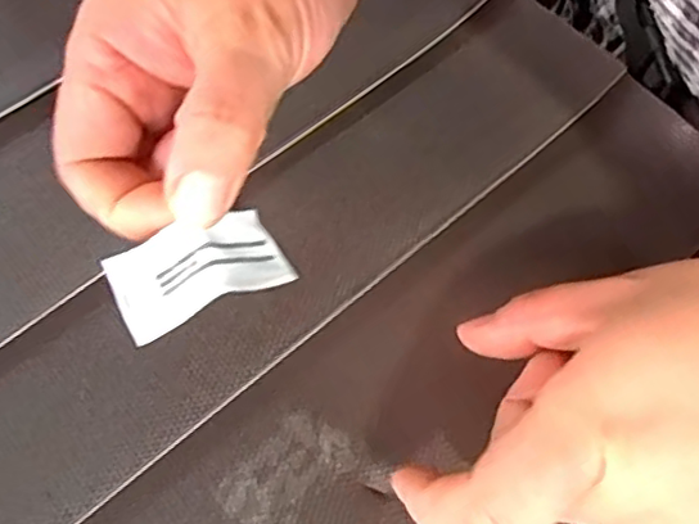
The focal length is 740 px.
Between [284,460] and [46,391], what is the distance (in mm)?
89

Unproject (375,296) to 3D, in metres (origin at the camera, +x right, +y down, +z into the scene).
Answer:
(0.010, 0.013, 0.287)

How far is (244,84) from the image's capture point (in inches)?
7.46

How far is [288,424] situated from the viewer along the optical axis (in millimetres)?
263

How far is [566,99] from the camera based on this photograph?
1.089 feet

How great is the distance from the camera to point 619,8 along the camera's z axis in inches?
13.96

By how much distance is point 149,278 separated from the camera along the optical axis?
0.199 m

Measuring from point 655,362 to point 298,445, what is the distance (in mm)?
123

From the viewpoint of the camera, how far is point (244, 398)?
10.47 inches

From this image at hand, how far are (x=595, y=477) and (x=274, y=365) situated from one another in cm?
12.5

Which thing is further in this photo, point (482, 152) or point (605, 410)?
point (482, 152)

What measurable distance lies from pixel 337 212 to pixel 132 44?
11.9cm

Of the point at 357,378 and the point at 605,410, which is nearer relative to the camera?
the point at 605,410

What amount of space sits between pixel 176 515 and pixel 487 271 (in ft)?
0.486

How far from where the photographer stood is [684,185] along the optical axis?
31.6 cm

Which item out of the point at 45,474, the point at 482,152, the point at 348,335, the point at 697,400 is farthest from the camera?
the point at 482,152

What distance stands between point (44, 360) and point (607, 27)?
0.299 metres

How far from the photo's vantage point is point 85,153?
0.205 metres

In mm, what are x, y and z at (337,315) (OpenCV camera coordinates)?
(-5, 20, 281)

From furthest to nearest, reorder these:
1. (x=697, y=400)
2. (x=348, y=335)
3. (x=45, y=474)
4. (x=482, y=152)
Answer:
(x=482, y=152), (x=348, y=335), (x=45, y=474), (x=697, y=400)

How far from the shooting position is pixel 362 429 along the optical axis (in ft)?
0.866

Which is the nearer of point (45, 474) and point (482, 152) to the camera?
point (45, 474)

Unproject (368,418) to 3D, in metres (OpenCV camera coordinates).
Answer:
(0.007, 0.056, 0.266)
